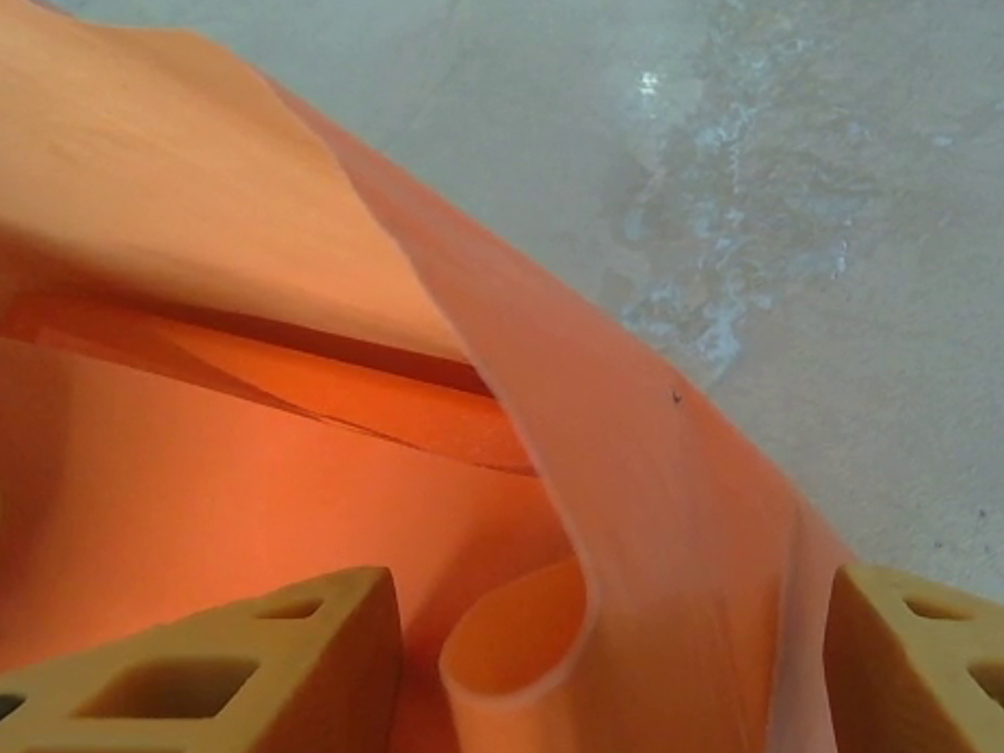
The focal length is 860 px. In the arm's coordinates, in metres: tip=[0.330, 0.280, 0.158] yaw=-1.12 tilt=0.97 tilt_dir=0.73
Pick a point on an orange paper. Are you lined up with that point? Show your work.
Orange paper: pixel (122, 163)
Going straight down, the gripper lands at: (832, 663)
Gap right in the image ≈ -0.061 m
Gap up in the image ≈ 0.057 m
Image right, in the arm's axes = (cos(yaw), sin(yaw)) = (cos(-1.12), sin(-1.12)) = (0.436, -0.900)
Image up, in the arm's axes = (-sin(yaw), cos(yaw)) = (0.900, 0.436)
Move = gap right * image right + gap up * image up = -0.061 * (0.436, -0.900) + 0.057 * (0.900, 0.436) = (0.025, 0.080) m
New position = tip + move = (0.330, 0.280) + (0.025, 0.080) = (0.355, 0.360) m
Distance to move = sqrt(0.025^2 + 0.080^2) = 0.084 m
Lined up (within 0.02 m)? 0.084 >= 0.02, so no
